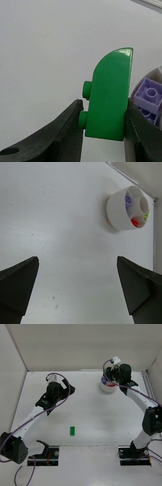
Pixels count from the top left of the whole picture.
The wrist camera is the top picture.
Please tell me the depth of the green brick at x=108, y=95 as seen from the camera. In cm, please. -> 12.1
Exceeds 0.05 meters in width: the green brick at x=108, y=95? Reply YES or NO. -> NO
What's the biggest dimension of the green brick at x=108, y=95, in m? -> 0.043
